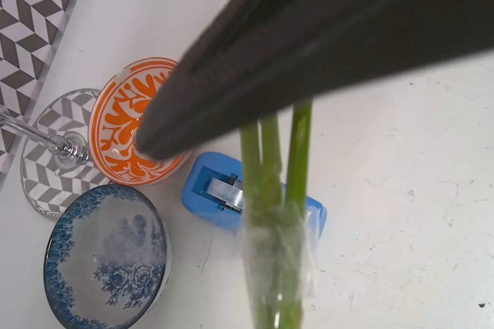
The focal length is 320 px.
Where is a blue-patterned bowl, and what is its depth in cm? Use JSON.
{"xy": [109, 244], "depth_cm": 30.8}
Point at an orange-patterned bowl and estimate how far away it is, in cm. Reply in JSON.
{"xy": [128, 93], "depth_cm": 31.0}
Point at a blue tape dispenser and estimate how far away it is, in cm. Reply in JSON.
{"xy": [214, 187], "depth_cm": 26.0}
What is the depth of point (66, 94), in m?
0.370
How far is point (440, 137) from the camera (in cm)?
27.0
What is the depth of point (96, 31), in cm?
40.5
